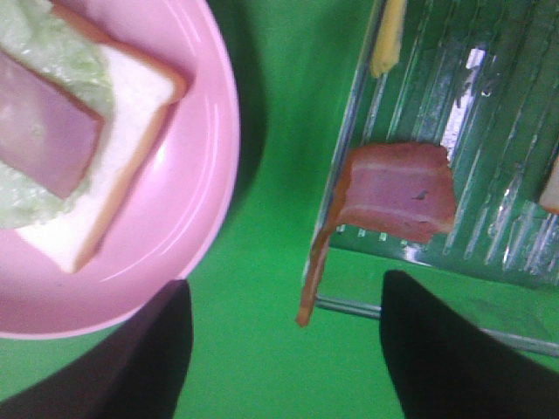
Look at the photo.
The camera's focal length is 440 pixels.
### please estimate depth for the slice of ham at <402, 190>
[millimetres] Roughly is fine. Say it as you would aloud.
Two hundred ten millimetres

